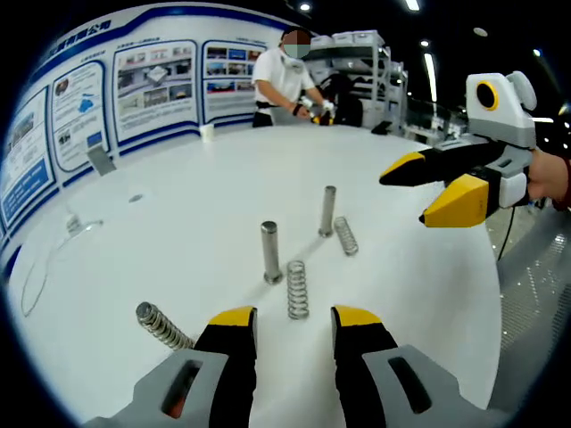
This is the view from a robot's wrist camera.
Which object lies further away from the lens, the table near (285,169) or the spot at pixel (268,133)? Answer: The spot at pixel (268,133), I'd say.
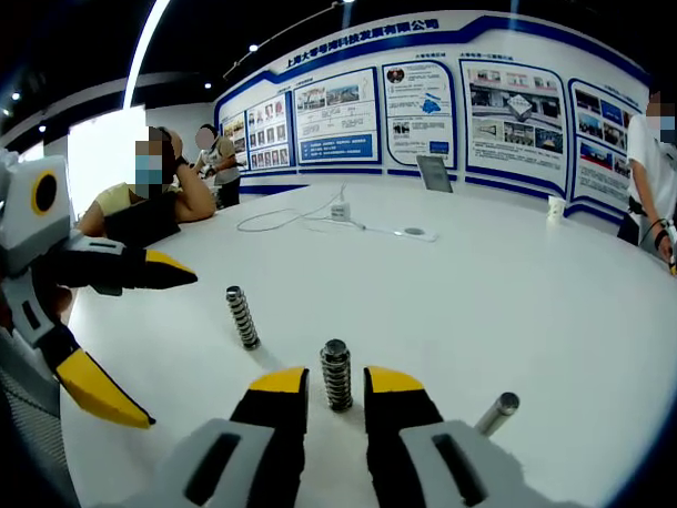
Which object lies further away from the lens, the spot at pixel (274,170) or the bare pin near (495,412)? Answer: The spot at pixel (274,170), I'd say.
